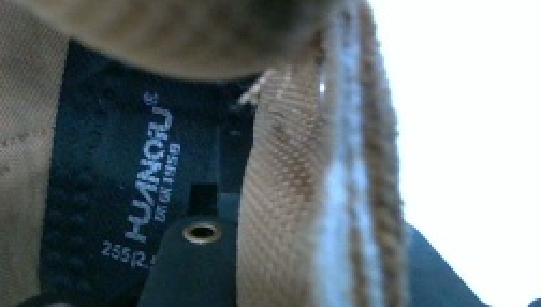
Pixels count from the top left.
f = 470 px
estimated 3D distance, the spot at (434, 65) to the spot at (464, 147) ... 1.4 inches
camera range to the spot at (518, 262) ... 7.9 inches
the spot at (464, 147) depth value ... 7.5 inches
